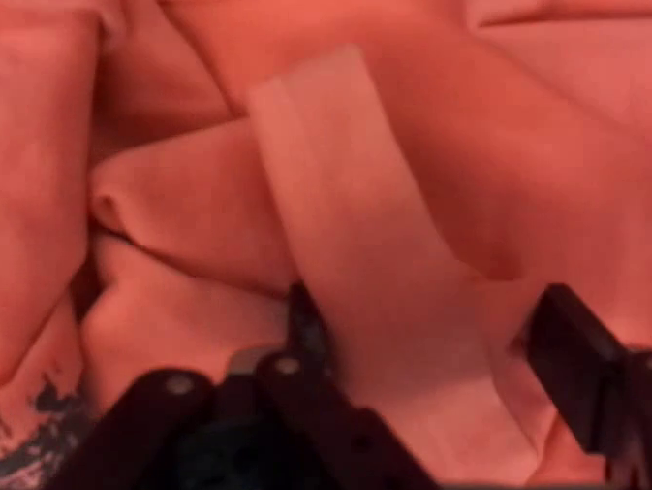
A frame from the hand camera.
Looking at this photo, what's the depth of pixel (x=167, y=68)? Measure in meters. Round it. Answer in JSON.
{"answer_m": 0.16}
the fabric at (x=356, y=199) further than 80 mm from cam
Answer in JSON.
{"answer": true}
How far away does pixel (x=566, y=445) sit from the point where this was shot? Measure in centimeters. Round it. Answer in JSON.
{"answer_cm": 17}
